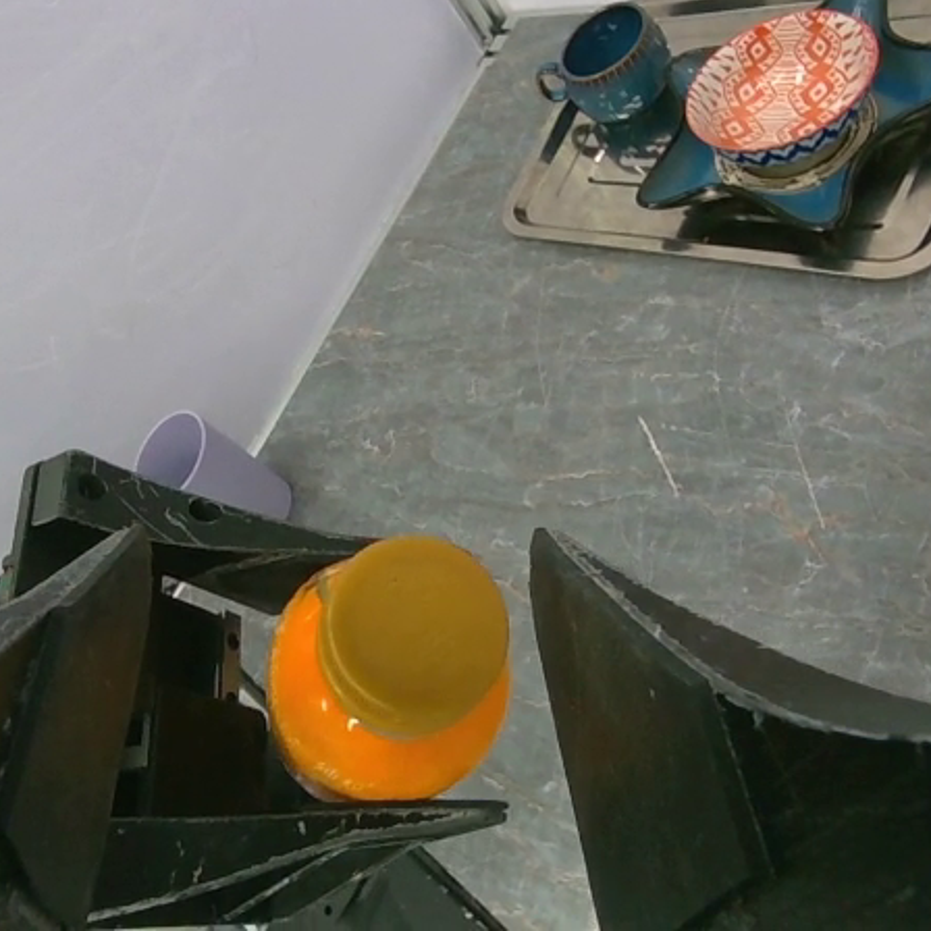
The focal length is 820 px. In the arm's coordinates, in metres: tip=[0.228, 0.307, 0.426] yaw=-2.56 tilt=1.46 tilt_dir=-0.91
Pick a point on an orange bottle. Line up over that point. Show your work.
Orange bottle: pixel (389, 649)
Going straight down, the gripper lands at: (449, 607)
Gap right in the picture ≈ -0.011 m
Gap up in the picture ≈ -0.010 m
Picture right, in the arm's axes = (cos(yaw), sin(yaw)) = (cos(-2.56), sin(-2.56)) = (-0.836, -0.549)
Picture up, in the arm's axes = (-sin(yaw), cos(yaw)) = (0.549, -0.836)
Move = gap right * picture right + gap up * picture up = -0.011 * (-0.836, -0.549) + (-0.010) * (0.549, -0.836) = (0.004, 0.014) m
Target = tip + move = (0.228, 0.307) + (0.004, 0.014) = (0.232, 0.321) m
Length of the move = sqrt(0.004^2 + 0.014^2) = 0.015 m
Lined up before the move (within 0.02 m)? 0.015 < 0.02, so yes
